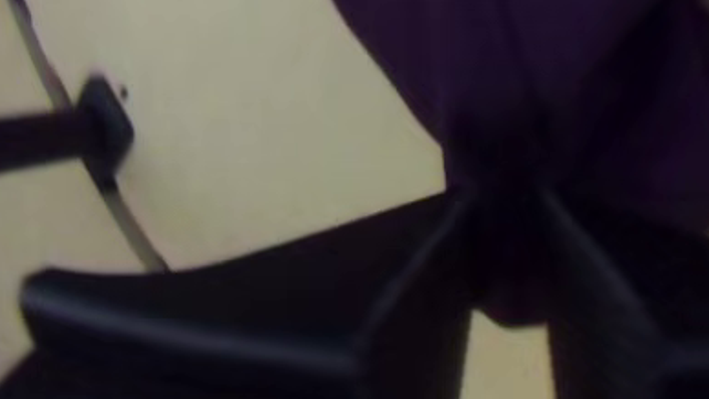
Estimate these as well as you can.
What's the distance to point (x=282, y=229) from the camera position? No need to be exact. 28 cm
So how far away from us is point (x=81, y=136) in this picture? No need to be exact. 32 cm
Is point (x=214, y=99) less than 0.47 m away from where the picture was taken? Yes
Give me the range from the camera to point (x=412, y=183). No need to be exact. 24 cm
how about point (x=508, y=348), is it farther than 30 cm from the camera No
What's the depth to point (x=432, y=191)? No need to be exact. 24 cm
